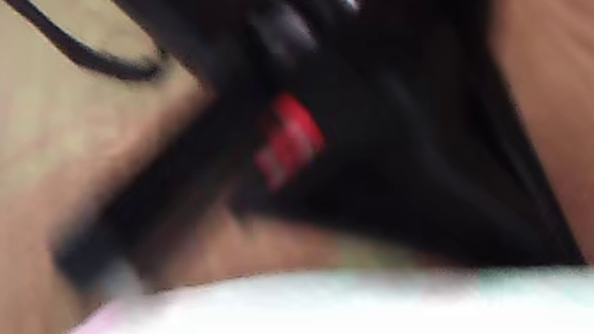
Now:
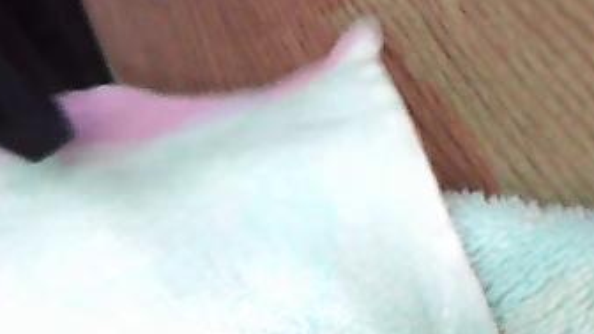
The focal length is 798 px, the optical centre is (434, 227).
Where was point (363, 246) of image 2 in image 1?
out of view
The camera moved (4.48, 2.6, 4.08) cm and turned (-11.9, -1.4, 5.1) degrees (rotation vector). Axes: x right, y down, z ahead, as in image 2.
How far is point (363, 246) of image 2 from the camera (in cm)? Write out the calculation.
Match in image 1: out of view, so can't triangulate
Estimated depth ≈ 14.6 cm
